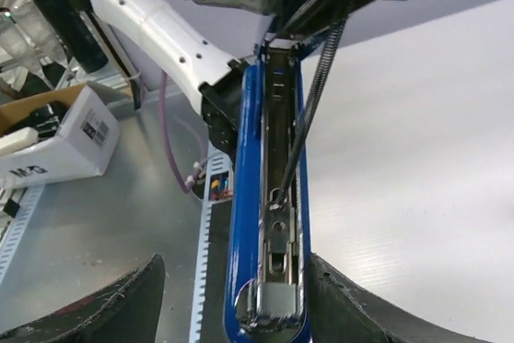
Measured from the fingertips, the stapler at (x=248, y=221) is 2 cm away.
